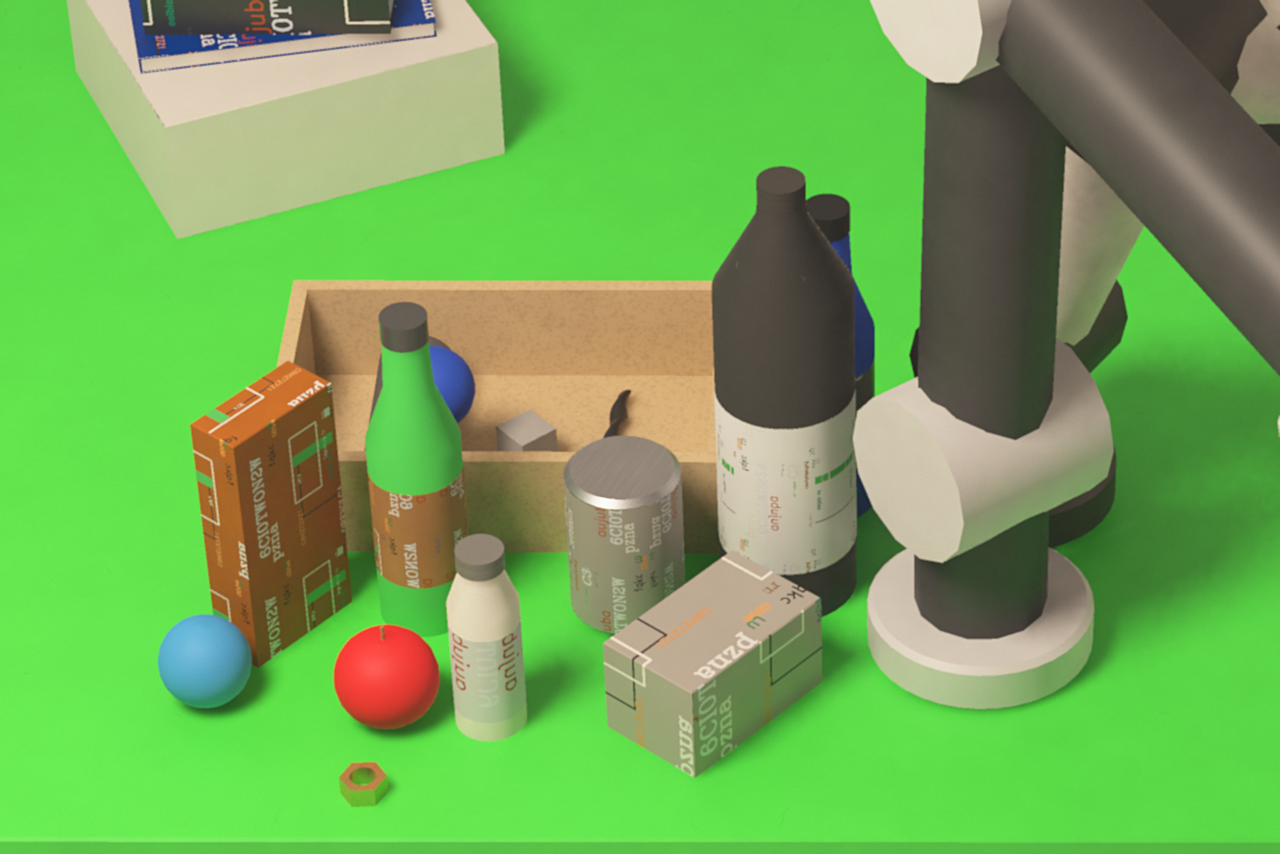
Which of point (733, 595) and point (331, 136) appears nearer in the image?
point (733, 595)

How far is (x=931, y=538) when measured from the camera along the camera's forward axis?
8.878ft

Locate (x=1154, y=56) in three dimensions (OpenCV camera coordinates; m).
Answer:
(0.278, -0.200, 2.410)

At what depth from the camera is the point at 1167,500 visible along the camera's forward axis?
2930mm

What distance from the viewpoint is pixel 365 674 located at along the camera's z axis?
8.985 ft

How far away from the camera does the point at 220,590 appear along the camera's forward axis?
2.811 meters

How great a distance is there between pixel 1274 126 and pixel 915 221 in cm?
51.6

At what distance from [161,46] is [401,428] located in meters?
0.568

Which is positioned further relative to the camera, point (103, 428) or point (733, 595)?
point (103, 428)

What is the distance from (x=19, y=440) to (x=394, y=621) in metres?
0.339

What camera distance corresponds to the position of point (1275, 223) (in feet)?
7.677

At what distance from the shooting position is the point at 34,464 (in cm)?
300.5

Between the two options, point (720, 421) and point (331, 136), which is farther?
point (331, 136)

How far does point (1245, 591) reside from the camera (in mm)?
2853

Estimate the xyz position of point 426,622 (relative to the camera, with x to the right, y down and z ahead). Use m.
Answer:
(-0.136, 0.124, 2.839)

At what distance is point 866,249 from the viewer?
3171 mm

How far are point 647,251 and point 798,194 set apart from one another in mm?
503
